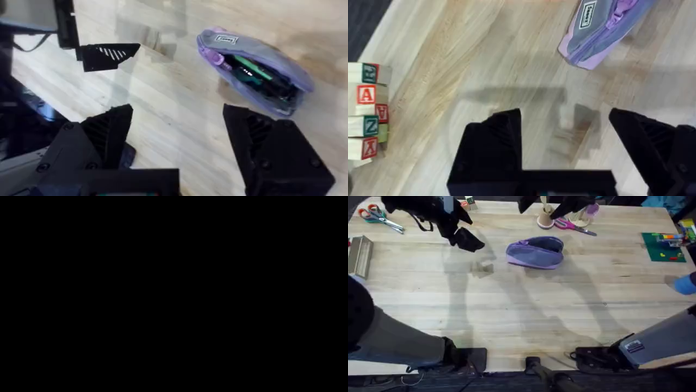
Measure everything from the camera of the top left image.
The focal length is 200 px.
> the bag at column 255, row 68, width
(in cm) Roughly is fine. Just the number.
9
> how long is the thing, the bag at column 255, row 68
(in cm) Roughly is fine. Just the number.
22
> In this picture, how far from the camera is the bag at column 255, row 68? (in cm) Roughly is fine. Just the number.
36
